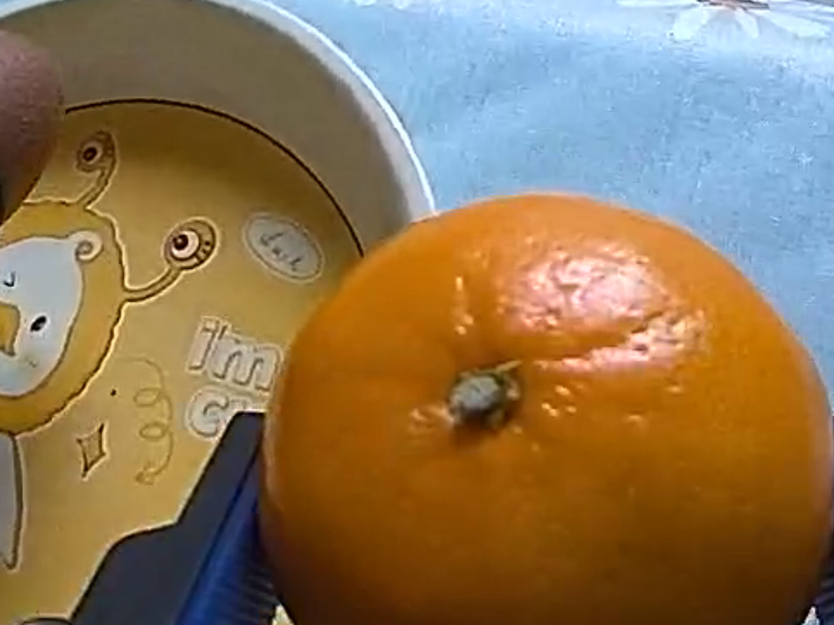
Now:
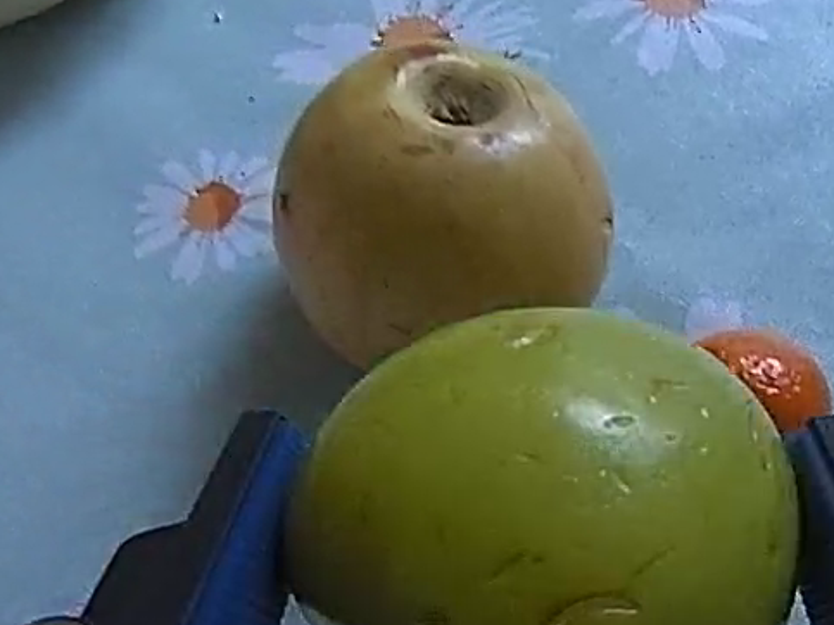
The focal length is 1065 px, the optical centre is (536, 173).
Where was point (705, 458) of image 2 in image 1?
moved
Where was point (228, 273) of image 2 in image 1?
out of view
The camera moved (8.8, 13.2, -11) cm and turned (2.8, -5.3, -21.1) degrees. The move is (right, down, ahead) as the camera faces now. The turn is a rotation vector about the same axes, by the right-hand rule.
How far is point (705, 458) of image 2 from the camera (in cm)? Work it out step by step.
In image 1: it moved, so can't triangulate
Depth by eye ≈ 9.6 cm
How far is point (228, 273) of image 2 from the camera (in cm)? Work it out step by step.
In image 1: out of view, so can't triangulate
Depth by eye ≈ 25.0 cm
